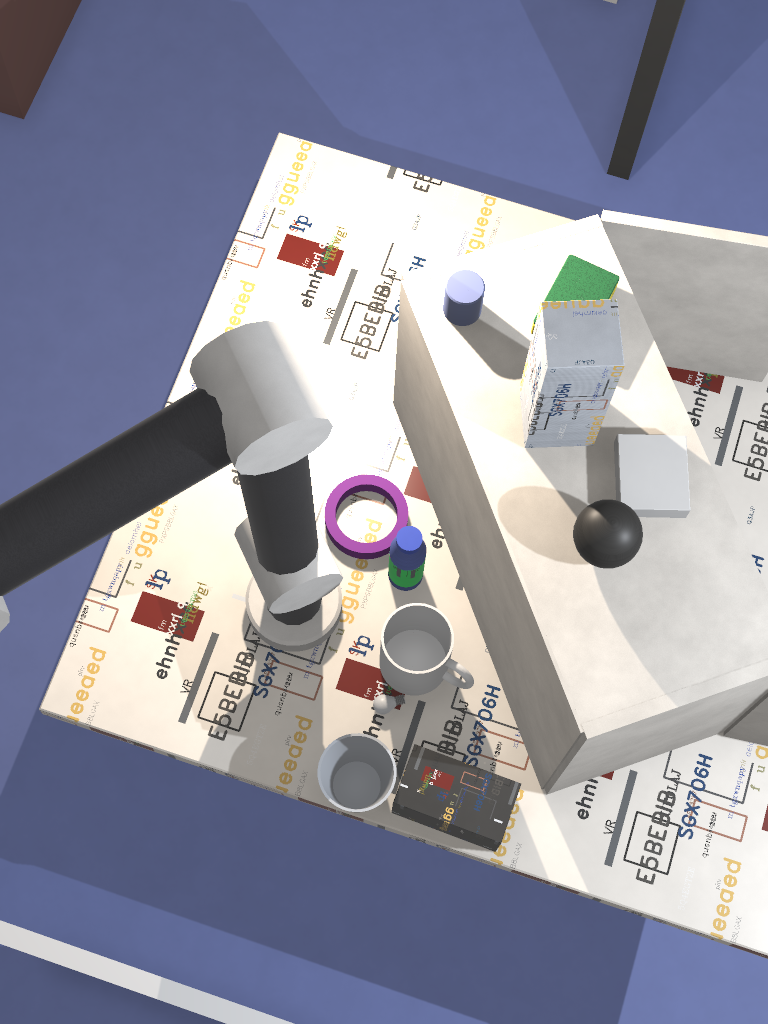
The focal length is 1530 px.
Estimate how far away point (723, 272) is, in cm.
172.4
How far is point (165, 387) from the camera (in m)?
2.649
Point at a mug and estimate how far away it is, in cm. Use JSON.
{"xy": [419, 650], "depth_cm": 182.7}
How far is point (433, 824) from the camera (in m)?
1.731
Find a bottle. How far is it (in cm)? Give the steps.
Position in the image: (407, 559)
Edge pixels: (389, 556), (424, 560)
Span in pixels = √((424 - 389)² + (560 - 556)²) = 35 px
Actual span ≈ 4.0 cm
Distance from the camera = focal length · actual span / span in pixels = 1530 · 4.0 / 35 = 174.9 cm
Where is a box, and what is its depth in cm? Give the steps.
Position in the image: (455, 798)
Edge pixels: (402, 778), (509, 818)
Span in pixels = √((509 - 402)² + (818 - 778)²) = 114 px
Actual span ≈ 12.6 cm
Distance from the camera = focal length · actual span / span in pixels = 1530 · 12.6 / 114 = 169.1 cm
